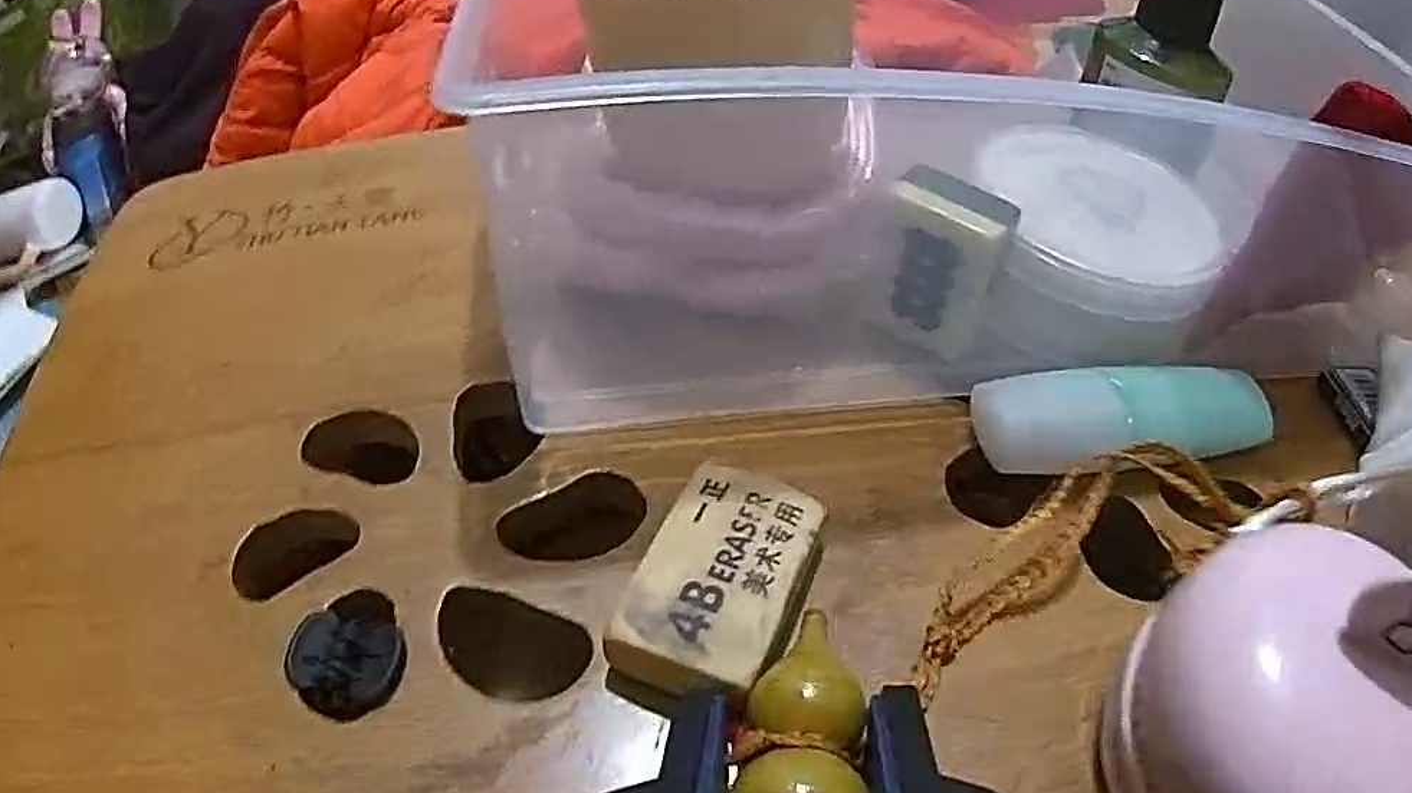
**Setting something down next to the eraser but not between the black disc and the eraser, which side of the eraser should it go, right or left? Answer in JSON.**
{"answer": "right"}

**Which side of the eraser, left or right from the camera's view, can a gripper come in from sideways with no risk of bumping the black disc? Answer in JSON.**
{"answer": "right"}

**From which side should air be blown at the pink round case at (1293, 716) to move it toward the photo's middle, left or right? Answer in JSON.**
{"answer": "right"}

